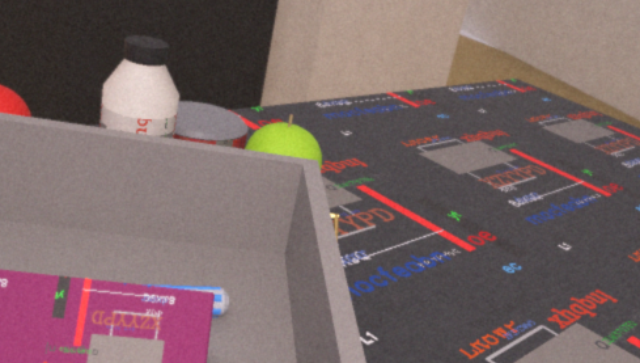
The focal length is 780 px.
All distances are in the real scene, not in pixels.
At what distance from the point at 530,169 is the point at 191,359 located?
64.4cm

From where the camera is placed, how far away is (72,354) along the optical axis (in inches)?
11.22

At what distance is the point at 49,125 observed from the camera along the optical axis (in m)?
0.52

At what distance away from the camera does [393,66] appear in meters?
2.82

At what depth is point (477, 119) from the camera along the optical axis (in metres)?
1.00

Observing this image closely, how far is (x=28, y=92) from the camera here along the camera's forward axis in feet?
5.39

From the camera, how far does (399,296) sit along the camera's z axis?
1.811 feet

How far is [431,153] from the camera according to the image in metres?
0.84

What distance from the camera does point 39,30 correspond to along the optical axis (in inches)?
61.80

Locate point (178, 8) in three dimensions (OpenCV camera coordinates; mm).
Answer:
(-290, -356, 1653)

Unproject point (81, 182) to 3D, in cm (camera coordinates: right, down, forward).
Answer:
(-15.8, 0.1, 53.3)

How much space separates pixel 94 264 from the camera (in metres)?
0.51

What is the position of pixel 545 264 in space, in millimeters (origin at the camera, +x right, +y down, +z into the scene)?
(191, 70, 648)

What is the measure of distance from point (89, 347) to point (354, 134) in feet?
1.94
